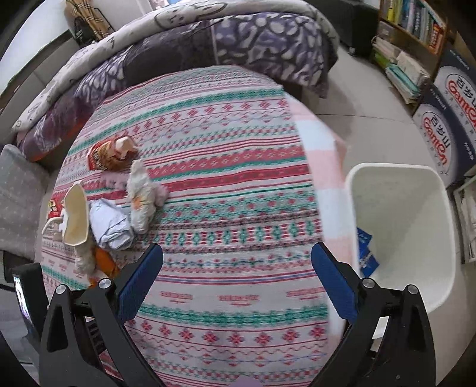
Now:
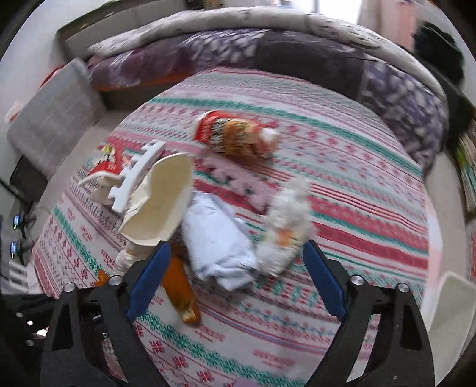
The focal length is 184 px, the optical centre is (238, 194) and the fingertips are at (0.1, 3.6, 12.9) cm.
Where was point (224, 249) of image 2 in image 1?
[106, 225]
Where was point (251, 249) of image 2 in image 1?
[125, 219]
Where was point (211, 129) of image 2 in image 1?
[94, 158]
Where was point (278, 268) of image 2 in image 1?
[141, 224]
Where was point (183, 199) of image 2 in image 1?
[87, 209]
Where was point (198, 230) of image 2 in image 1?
[94, 221]
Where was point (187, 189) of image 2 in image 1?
[86, 202]
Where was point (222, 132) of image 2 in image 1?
[98, 157]
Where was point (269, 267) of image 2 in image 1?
[137, 226]
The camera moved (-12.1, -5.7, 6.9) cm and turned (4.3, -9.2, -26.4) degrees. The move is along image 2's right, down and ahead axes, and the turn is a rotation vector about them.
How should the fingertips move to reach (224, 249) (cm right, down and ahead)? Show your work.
Same point in image 1: (106, 225)
Lens distortion: too large to triangulate
Estimated depth ≈ 13.1 cm
Right of the camera = (x - centre x) * depth / focal length = (224 - 238) * 13.1 / 184 = -1.0 cm
Down from the camera = (y - centre y) * depth / focal length = (249 - 194) * 13.1 / 184 = 3.9 cm
From the fingertips = (right, down, depth) - fingertips = (-1.0, 3.9, 13.1) - (0.1, 3.6, 12.9) = (-1.1, 0.3, 0.2) cm
Between the fingers? yes
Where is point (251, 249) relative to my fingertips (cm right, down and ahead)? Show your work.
Same point in image 1: (125, 219)
Lens distortion: too large to triangulate
Estimated depth ≈ 14.6 cm
Right of the camera ≈ 1.1 cm
Down from the camera ≈ 4.5 cm
From the fingertips = (right, down, depth) - fingertips = (1.1, 4.5, 14.6) - (0.1, 3.6, 12.9) = (1.0, 0.9, 1.7) cm
Between the fingers? maybe
